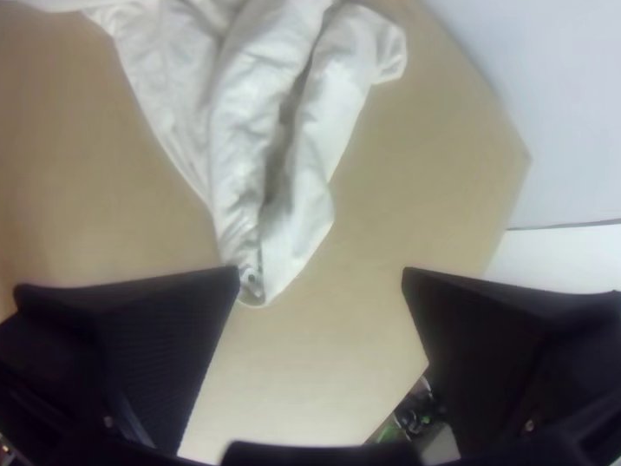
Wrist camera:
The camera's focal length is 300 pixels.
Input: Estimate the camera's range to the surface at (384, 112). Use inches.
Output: 11.4 in
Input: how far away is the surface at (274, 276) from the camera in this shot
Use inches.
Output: 9.0 in
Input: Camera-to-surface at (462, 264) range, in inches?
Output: 12.8 in
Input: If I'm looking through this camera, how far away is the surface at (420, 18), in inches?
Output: 12.4 in
